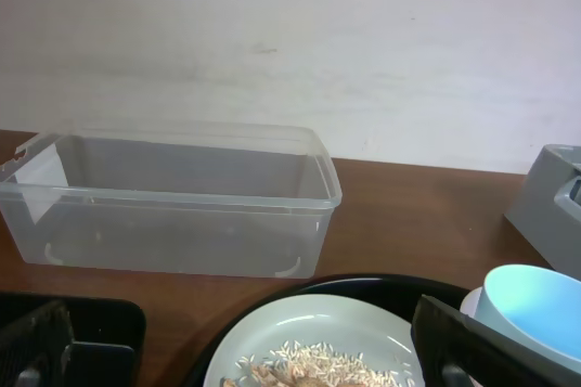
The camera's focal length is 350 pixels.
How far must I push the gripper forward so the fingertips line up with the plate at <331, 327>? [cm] approximately 14.1cm
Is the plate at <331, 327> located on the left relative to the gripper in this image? no
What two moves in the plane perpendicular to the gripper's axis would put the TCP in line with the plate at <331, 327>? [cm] right by 7.2cm and down by 15.6cm
